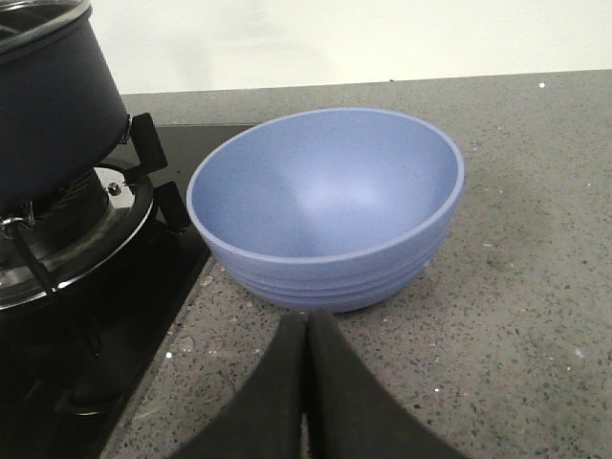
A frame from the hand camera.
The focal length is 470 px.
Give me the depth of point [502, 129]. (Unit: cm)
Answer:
Roughly 40.6 cm.
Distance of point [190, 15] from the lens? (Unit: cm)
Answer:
Roughly 53.6 cm.
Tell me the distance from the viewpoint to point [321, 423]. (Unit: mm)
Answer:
Roughly 76 mm.
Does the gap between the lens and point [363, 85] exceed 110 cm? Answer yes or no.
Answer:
No.
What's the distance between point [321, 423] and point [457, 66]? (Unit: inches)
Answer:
Roughly 19.7 in.
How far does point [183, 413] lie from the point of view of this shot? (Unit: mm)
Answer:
Roughly 233 mm.
